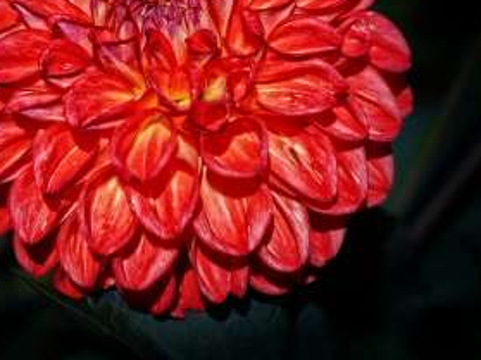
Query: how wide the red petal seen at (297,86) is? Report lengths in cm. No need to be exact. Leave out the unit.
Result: 1
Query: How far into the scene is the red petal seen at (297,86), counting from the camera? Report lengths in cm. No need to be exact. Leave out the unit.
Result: 32
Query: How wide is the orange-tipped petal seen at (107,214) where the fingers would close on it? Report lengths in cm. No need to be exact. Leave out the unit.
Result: 1
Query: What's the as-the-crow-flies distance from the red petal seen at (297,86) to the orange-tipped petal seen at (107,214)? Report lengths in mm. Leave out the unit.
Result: 50
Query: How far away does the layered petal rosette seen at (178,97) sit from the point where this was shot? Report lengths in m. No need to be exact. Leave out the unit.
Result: 0.33
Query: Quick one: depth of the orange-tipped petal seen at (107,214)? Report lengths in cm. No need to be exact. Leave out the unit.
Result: 32
